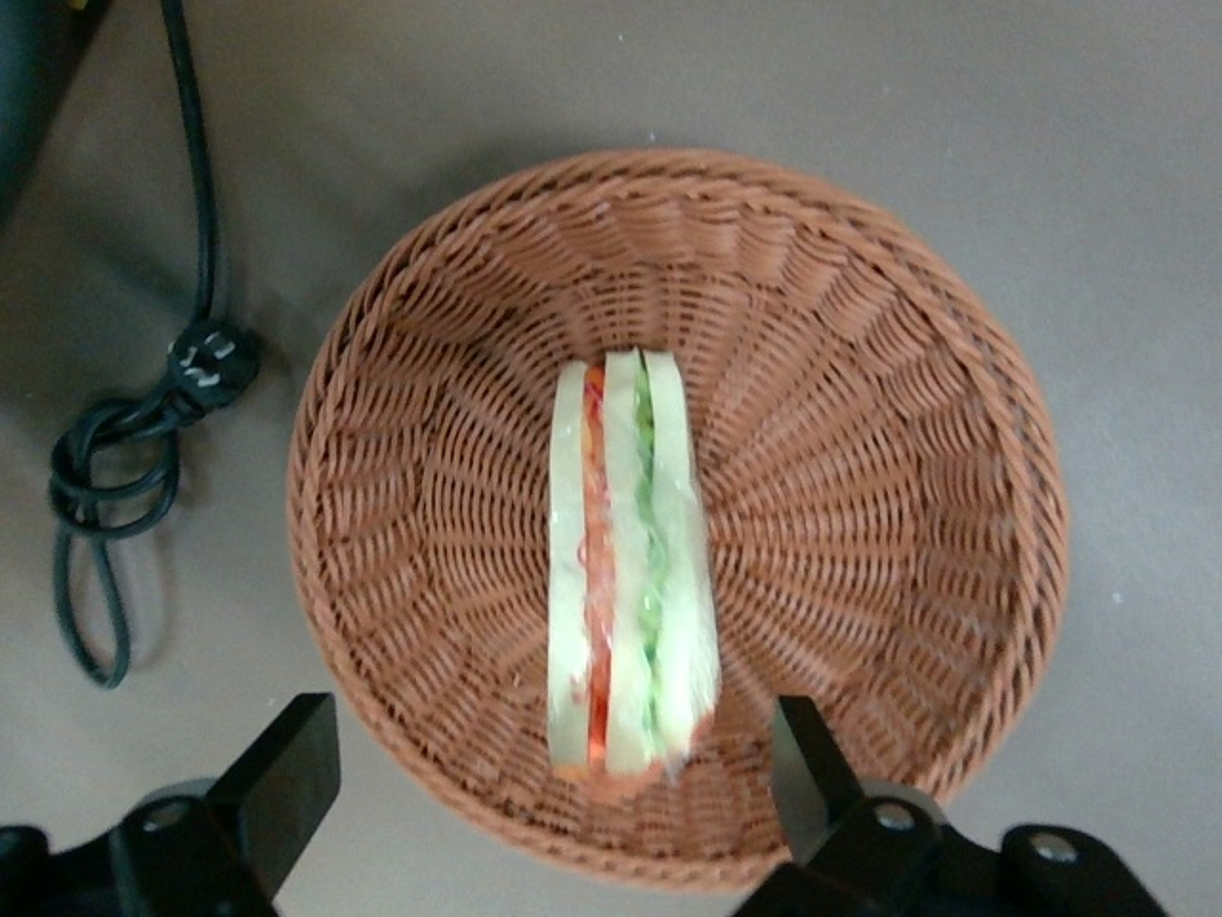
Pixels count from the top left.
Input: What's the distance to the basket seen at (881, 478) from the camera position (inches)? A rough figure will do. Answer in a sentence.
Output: The basket seen at (881, 478) is at a depth of 12 inches.
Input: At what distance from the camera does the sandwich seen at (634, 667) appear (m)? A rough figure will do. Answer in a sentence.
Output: The camera sees the sandwich seen at (634, 667) at a depth of 0.22 meters.
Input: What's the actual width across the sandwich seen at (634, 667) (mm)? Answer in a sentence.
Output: Side to side, the width of the sandwich seen at (634, 667) is about 52 millimeters.
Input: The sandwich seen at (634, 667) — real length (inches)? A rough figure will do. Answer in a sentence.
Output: The real-world length of the sandwich seen at (634, 667) comes to approximately 6 inches.
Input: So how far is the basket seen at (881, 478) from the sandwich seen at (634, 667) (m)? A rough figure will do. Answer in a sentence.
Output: Taking depth into account, the basket seen at (881, 478) and the sandwich seen at (634, 667) are 0.13 meters apart.
